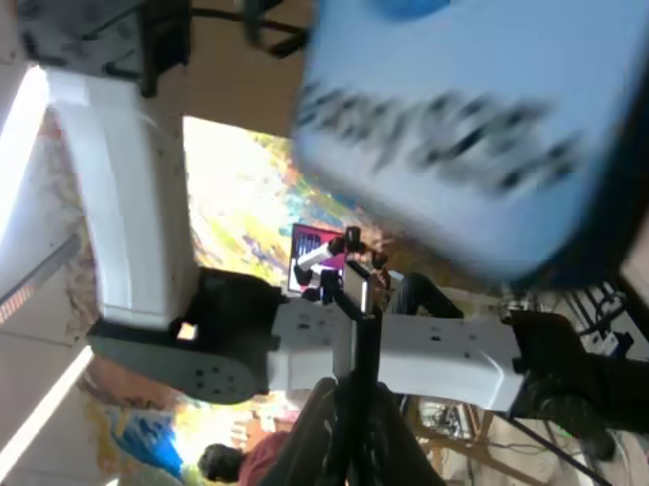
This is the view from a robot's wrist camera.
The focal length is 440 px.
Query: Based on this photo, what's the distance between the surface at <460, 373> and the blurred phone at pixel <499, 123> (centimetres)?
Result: Straight line: 32.4 cm.
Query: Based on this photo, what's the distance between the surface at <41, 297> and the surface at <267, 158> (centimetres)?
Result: Straight line: 196.6 cm.
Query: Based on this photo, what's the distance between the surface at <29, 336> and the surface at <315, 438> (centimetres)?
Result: Straight line: 375.7 cm.
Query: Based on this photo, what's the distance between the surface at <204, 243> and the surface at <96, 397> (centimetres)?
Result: Straight line: 194.7 cm.
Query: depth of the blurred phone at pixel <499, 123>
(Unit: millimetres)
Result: Somewhere near 43 mm.
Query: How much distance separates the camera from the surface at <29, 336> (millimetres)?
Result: About 3174 mm from the camera.
